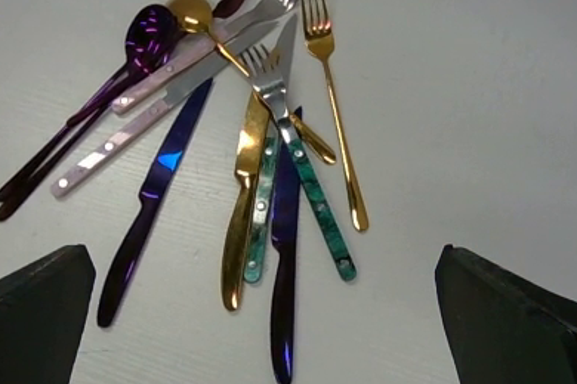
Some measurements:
fingertips to the blue knife at (147, 210) along approach axis: 19 centimeters
the gold fork sideways distance from gripper: right by 6 centimeters
sideways offset of the blue knife at (147, 210) from fingertips: left by 9 centimeters
nearest to gripper (the purple spoon | the gold knife at (243, 203)): the gold knife
